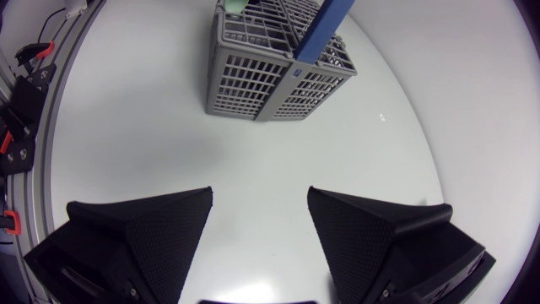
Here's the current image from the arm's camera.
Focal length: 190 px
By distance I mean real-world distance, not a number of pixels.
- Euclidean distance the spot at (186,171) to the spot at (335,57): 20.1 cm
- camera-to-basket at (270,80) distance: 18.1 cm
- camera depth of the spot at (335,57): 17.5 cm
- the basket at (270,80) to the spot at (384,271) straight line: 17.5 cm
